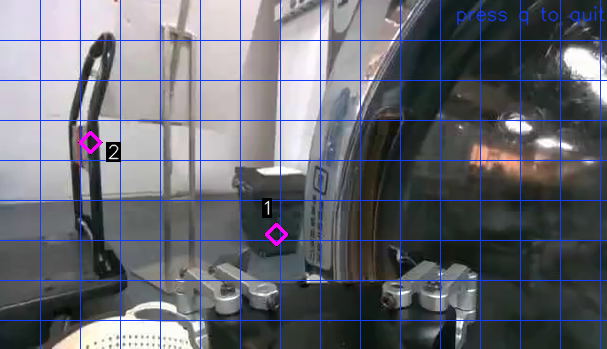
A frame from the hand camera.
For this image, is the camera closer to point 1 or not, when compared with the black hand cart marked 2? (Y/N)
N
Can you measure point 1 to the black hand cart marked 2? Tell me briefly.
Somewhere around 0.98 meters.
